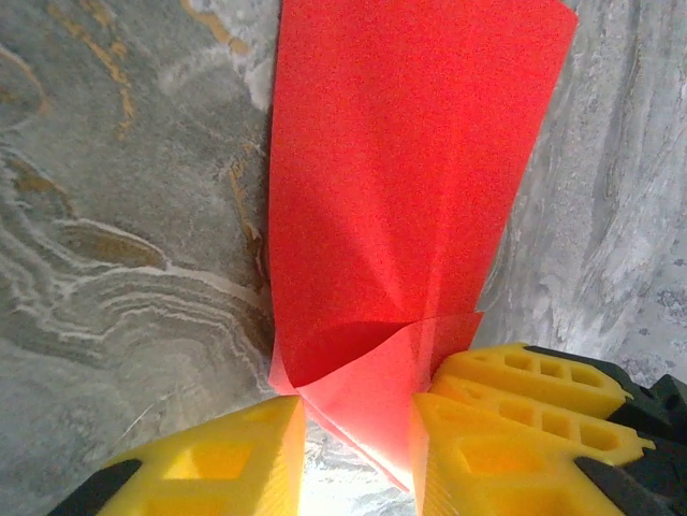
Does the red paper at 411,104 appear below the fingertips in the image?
No
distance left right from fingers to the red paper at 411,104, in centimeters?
Right 1.3 centimeters
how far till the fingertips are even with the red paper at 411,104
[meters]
0.033 meters
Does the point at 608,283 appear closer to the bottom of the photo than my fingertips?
No
